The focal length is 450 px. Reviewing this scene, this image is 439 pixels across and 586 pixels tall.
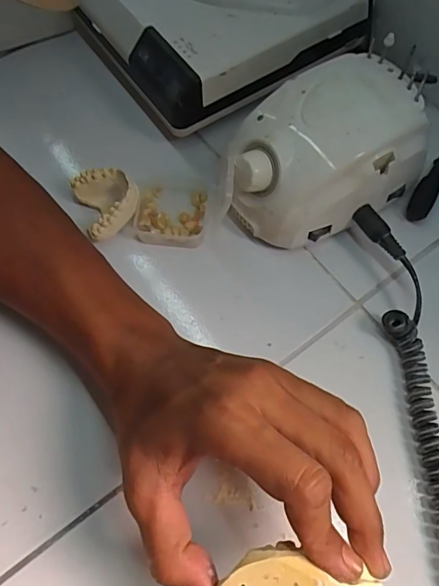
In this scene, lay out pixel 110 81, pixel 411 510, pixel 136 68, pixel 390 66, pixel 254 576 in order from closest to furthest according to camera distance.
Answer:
pixel 254 576, pixel 411 510, pixel 390 66, pixel 136 68, pixel 110 81

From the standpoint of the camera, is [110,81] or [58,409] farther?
[110,81]

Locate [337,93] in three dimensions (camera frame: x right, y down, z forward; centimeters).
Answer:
(8.2, -13.7, 30.6)

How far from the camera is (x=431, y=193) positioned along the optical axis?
1.188 feet

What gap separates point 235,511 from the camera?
0.286 metres

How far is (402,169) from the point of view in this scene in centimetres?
32.3

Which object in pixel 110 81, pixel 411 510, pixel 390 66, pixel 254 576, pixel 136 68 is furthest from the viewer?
pixel 110 81

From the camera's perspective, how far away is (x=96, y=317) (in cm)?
27.5

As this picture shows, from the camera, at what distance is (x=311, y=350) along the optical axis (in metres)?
0.325

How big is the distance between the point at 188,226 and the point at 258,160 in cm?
7.9

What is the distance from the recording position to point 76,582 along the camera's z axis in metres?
0.270

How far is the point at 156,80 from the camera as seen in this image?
1.117 ft

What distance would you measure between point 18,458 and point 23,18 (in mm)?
353

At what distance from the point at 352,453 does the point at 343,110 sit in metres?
0.215

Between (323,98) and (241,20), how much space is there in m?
0.104

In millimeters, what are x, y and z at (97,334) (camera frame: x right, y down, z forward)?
(-72, 24, 271)

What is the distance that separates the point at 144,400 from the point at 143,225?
15.5 cm

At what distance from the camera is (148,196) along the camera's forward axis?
360mm

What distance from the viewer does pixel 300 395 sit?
23.1 centimetres

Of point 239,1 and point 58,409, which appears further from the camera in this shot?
point 239,1

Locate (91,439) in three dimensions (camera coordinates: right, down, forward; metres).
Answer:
(-0.083, 0.094, 0.299)

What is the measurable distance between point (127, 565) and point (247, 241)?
0.229 m

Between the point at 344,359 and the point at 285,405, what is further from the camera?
the point at 344,359
